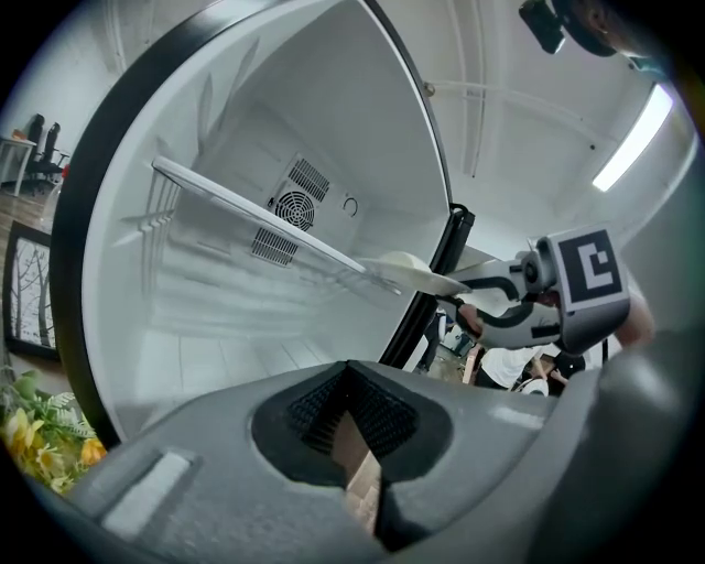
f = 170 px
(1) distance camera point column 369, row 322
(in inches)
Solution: Approx. 13.6 inches
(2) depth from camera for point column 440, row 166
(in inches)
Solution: Approx. 8.0 inches
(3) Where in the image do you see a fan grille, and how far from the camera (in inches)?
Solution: column 297, row 180, 10.7 inches
